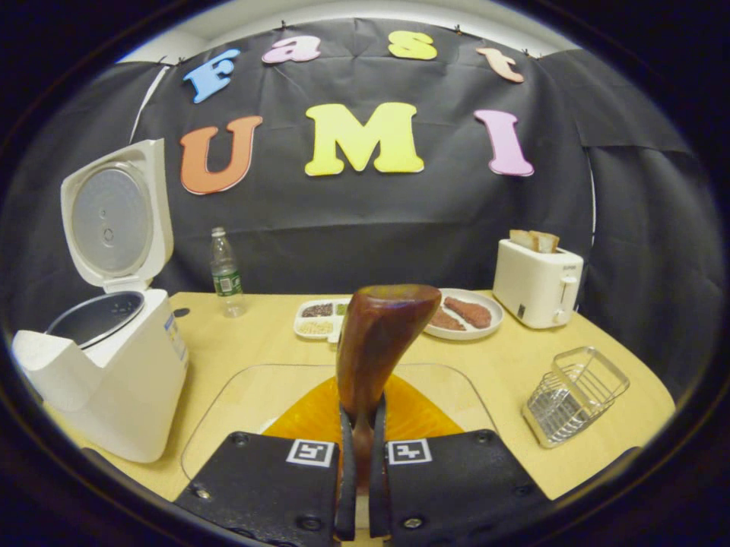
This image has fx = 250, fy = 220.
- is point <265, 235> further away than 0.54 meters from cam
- yep
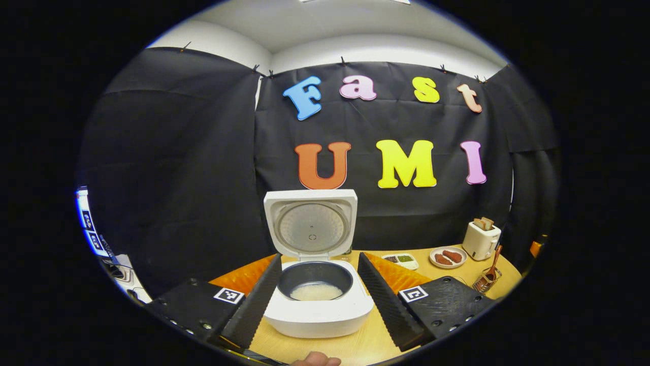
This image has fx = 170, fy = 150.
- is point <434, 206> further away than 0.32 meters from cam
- yep
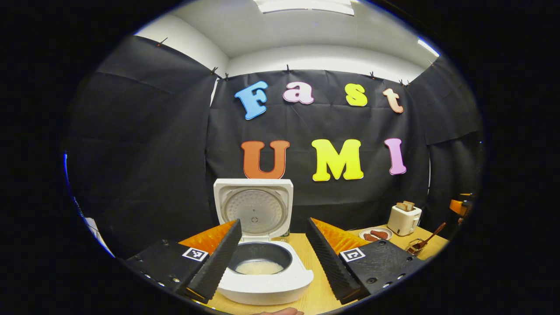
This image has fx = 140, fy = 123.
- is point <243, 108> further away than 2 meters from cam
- nope
